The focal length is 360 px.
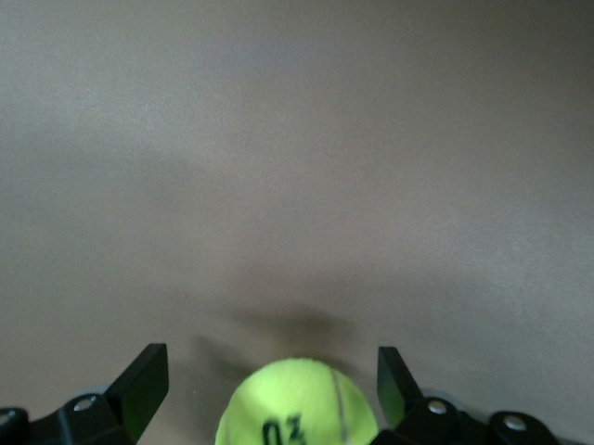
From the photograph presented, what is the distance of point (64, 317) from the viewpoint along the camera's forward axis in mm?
173

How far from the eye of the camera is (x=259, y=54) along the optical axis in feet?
0.556

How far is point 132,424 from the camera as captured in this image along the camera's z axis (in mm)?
118

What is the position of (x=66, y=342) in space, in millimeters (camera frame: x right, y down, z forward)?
(-113, 58, 173)

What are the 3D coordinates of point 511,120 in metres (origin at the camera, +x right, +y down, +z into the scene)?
(0.101, -0.049, 0.169)

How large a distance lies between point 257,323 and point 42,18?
0.178 metres

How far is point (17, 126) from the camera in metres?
0.171

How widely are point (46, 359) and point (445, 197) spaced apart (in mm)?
208

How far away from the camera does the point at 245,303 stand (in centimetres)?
17.2

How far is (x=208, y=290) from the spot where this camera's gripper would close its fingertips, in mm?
44

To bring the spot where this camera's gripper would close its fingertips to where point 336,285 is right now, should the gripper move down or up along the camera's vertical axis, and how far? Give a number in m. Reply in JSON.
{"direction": "up", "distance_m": 0.031}

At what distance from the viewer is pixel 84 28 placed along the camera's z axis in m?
0.170

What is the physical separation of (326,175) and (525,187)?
96 millimetres

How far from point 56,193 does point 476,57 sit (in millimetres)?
211

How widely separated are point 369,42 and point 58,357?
8.40 inches

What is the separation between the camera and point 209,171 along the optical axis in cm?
17.1

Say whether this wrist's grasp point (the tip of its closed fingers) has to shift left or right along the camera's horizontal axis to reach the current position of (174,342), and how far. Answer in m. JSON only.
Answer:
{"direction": "left", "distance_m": 0.050}

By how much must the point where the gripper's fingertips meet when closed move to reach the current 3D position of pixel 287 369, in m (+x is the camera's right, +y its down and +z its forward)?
(0.006, 0.000, -0.018)

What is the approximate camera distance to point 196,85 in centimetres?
17.0

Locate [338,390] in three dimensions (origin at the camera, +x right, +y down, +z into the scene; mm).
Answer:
(15, 65, 140)

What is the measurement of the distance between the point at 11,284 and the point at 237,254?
0.364 feet

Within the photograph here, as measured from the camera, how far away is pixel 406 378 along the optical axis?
0.397 ft
